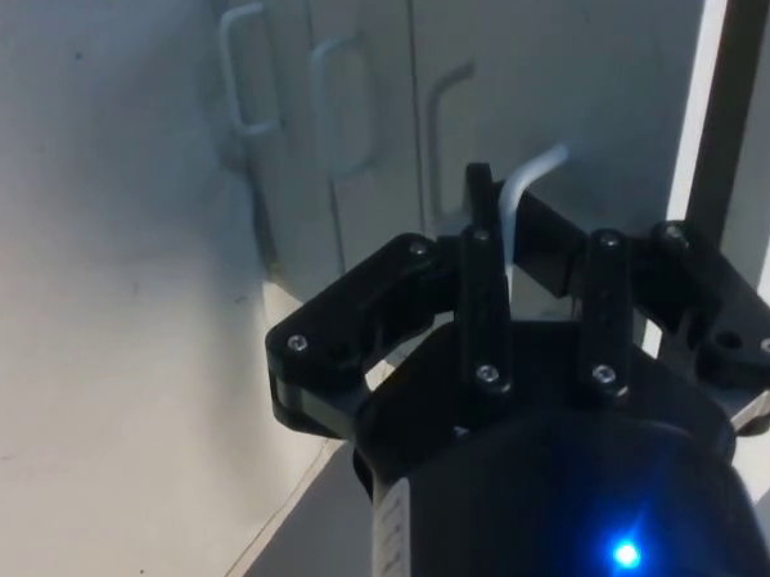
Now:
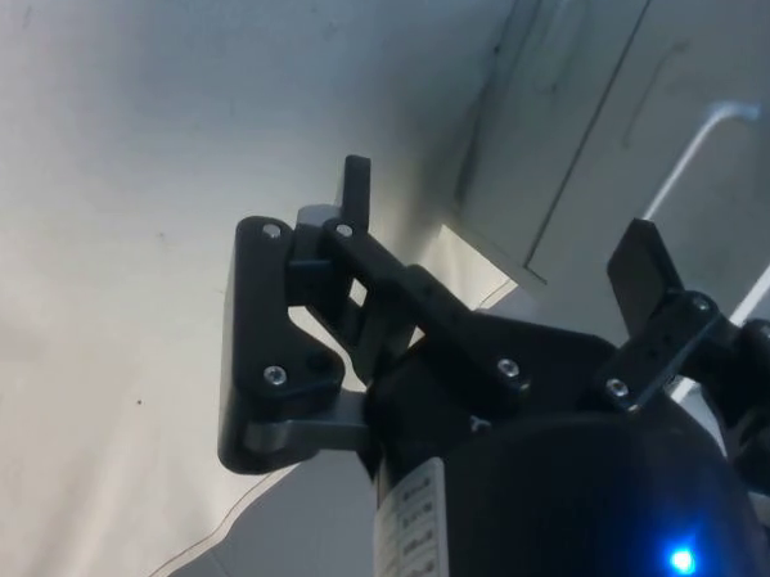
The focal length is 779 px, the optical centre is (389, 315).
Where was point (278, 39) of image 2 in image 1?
out of view
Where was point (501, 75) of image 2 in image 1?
[243, 118]
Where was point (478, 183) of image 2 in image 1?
[281, 237]
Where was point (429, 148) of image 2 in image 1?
[194, 225]
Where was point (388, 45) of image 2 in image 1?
[49, 149]
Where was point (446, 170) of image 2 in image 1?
[236, 237]
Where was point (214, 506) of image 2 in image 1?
out of view
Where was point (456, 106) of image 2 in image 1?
[201, 171]
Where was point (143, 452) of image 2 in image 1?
out of view
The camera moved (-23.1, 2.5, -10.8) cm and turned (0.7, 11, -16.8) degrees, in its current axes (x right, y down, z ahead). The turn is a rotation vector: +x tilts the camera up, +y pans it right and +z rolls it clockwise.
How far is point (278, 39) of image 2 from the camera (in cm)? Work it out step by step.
Same point in image 1: out of view, so can't triangulate
Depth ≈ 44.7 cm
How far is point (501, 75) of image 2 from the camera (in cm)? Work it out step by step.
Same point in image 1: (243, 118)
Lens distortion: small
With the camera's turn undone = (243, 118) rotated by (-0.7, -11, 16.8) degrees = (150, 61)
Parallax in x = 150 − 501 = -351 px
Pixels from centre = 150 − 389 = -239 px
Depth = (focal length × move right − pixels from centre × move ahead) / parallax = (779 × (-23.1) − (-239) × (-10.8)) / (-351) = (-17994.9 − 2581.2) / (-351) = -20576.1 / (-351) = 58.6 cm
